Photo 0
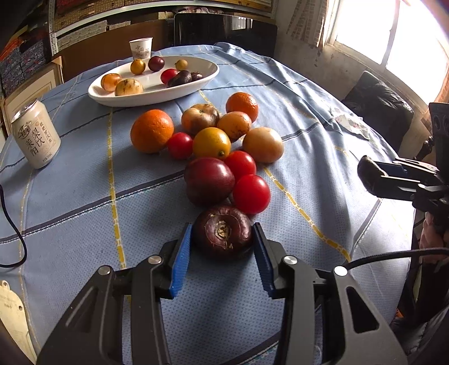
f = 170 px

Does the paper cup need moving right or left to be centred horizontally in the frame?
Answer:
right
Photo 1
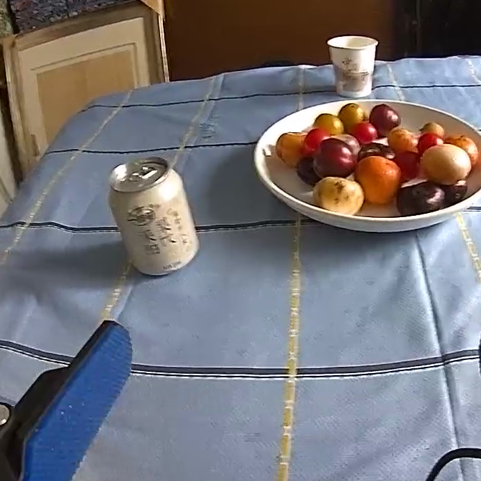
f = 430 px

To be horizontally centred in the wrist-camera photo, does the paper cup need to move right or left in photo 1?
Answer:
left
